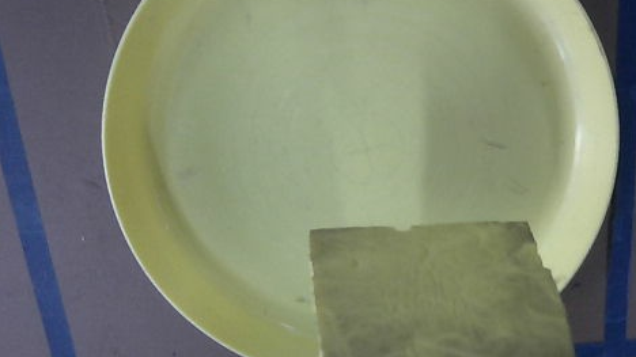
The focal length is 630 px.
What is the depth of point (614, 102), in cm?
23.0
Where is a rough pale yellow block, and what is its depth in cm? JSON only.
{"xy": [438, 342], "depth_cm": 13.7}
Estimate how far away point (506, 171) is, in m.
0.25
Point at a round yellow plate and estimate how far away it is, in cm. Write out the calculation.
Pixel: (228, 110)
Edge pixels: (111, 203), (594, 31)
Size in pixels = √((594 - 111)² + (203 - 31)²) = 513 px
True size ≈ 18.3 cm
Depth = focal length × true size / size in pixels = 630 × 18.3 / 513 = 22.5 cm
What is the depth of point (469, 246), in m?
0.17
